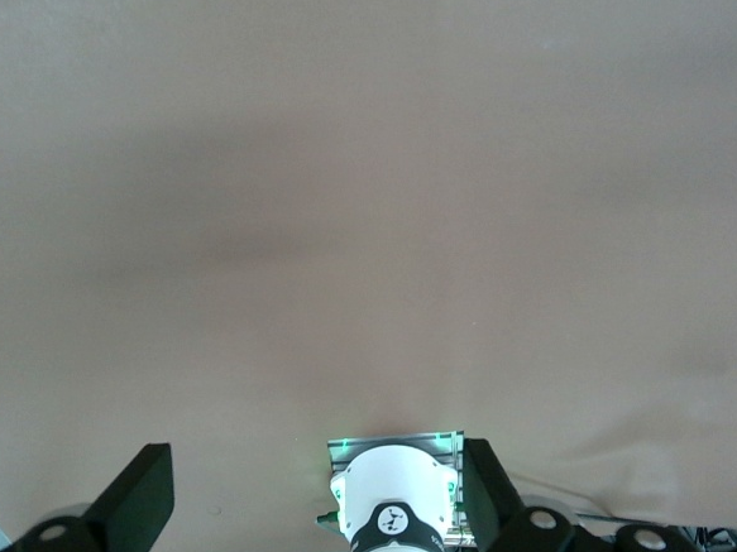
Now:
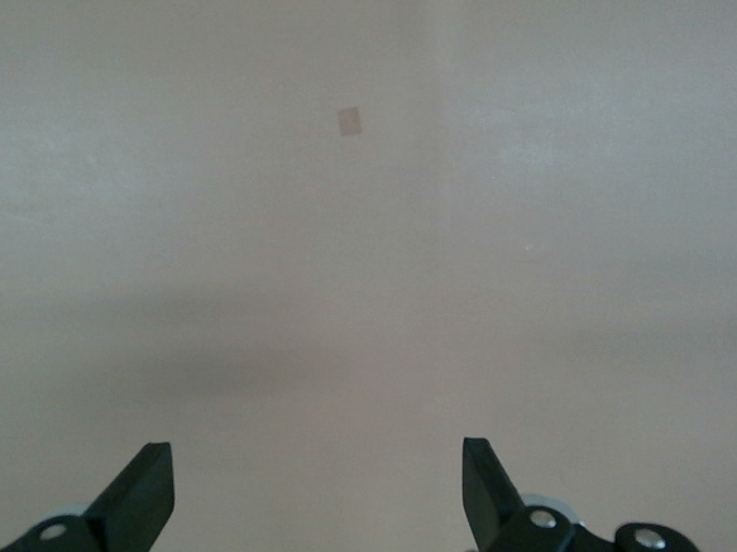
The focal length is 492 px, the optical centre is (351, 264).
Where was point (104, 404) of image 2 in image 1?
[99, 259]
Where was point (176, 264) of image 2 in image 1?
[138, 101]
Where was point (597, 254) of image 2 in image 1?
[633, 43]
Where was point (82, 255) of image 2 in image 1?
[30, 100]
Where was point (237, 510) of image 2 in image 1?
[252, 345]
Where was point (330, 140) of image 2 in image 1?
out of view
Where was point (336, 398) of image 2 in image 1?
[337, 233]
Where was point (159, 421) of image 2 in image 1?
[159, 270]
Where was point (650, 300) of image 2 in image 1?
[691, 95]
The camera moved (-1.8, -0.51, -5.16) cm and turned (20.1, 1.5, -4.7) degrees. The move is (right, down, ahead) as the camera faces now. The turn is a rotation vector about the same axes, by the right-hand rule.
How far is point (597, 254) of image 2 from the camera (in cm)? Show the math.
Match in image 1: (633, 43)
Lens distortion: small
Corrected for the turn = (633, 43) rotated by (-20.1, -1.5, 4.7) degrees = (604, 251)
Shift in x = 604 - 597 = 7 px, too small to triangulate
Estimated depth ~ 54.9 cm
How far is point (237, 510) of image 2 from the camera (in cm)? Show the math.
Match in image 1: (252, 345)
Lens distortion: small
Corrected for the turn = (252, 345) rotated by (-20.1, -1.5, 4.7) degrees = (210, 532)
Shift in x = 210 - 237 = -27 px
Pixels from centre = 210 - 351 = -141 px
Depth = (focal length * move right - pixels from centre * move ahead) / shift = (492 * (-1.8) - (-141) * (-5.16)) / (-27) = (-885.6 - 727.56) / (-27) = -1613.16 / (-27) = 59.7 cm
